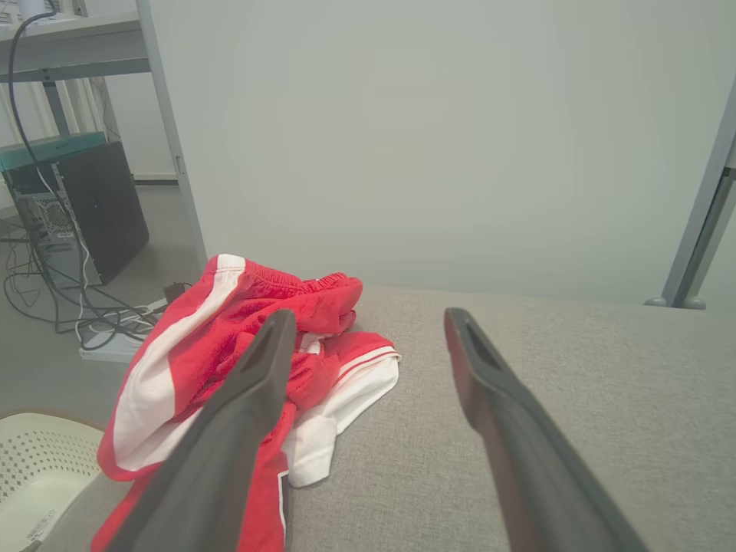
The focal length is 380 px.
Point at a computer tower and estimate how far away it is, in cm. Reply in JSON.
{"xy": [90, 177], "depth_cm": 129.6}
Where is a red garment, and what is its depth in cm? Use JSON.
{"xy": [188, 353], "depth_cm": 26.0}
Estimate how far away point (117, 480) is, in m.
0.241
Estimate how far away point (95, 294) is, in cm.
129.5
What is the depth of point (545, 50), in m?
0.584
